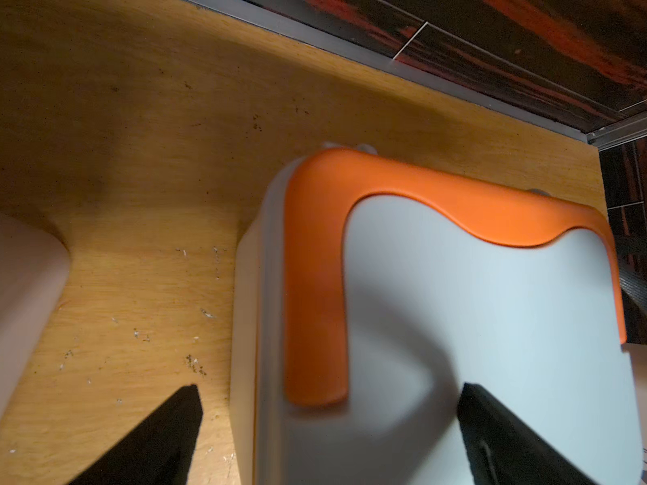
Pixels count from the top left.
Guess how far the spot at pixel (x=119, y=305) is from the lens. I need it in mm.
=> 185 millimeters
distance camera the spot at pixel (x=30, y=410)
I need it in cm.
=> 16.0 centimeters
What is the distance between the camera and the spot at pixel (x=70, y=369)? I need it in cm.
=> 17.0 centimeters
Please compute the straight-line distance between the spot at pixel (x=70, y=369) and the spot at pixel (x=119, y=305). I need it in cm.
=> 4.2 centimeters
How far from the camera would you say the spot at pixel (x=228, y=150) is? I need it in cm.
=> 23.1 centimeters
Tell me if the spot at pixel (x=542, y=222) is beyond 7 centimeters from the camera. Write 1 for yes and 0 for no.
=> 1
